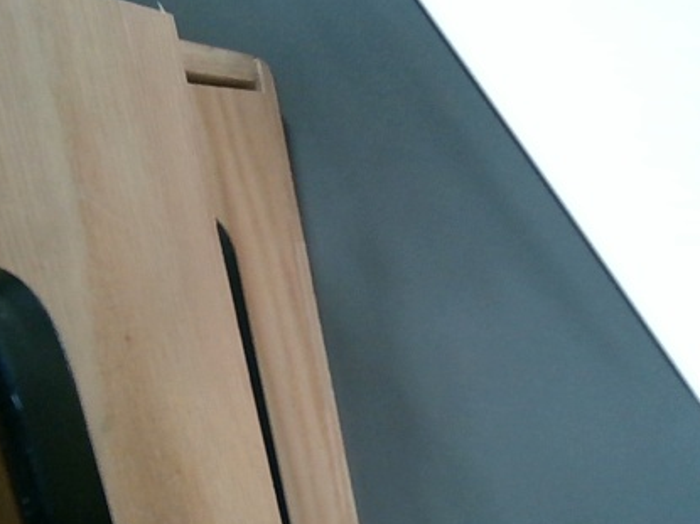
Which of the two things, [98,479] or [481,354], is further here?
[481,354]

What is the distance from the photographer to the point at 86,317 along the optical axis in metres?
0.174

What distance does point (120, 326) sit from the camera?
184mm

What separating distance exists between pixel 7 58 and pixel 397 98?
21.9 centimetres

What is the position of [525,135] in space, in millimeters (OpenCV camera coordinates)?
(87, -62, 328)

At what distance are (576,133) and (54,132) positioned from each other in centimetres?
23.7

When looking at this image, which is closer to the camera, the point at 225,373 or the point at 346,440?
the point at 225,373

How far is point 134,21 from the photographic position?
0.703ft

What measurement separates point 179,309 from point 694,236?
0.783 ft

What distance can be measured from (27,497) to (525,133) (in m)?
0.283

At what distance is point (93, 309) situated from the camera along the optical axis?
17.7 centimetres

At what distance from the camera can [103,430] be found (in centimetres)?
17.1

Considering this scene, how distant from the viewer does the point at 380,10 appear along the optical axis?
0.351 metres

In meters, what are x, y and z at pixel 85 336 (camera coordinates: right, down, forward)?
(-0.070, 0.020, 0.172)

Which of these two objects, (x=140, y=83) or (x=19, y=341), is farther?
(x=140, y=83)

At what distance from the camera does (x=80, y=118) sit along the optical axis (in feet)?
0.610

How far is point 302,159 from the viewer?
1.253ft
